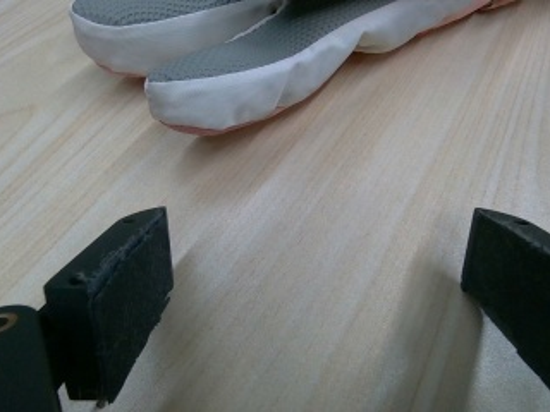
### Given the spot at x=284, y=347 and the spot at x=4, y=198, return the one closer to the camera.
The spot at x=284, y=347.

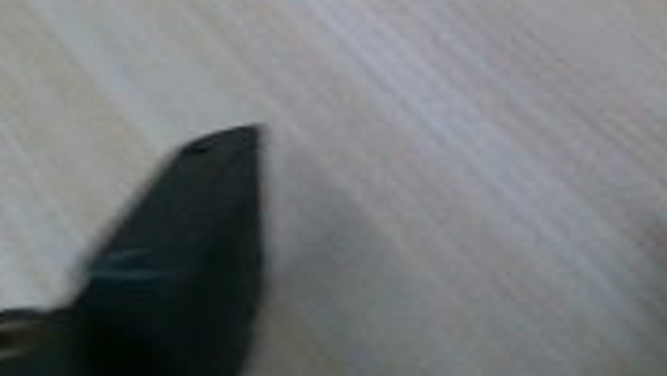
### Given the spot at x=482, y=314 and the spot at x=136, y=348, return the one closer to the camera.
The spot at x=136, y=348.

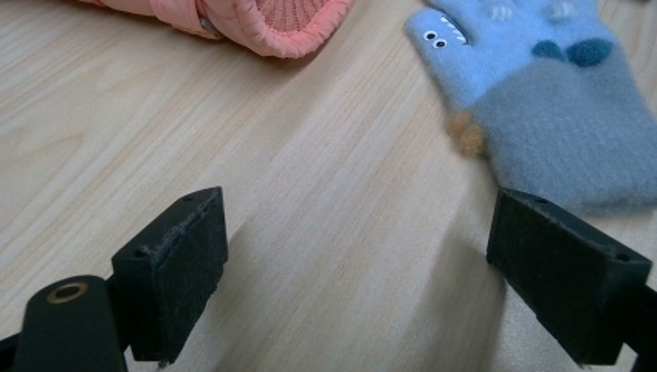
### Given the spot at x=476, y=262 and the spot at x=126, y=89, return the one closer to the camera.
The spot at x=476, y=262.

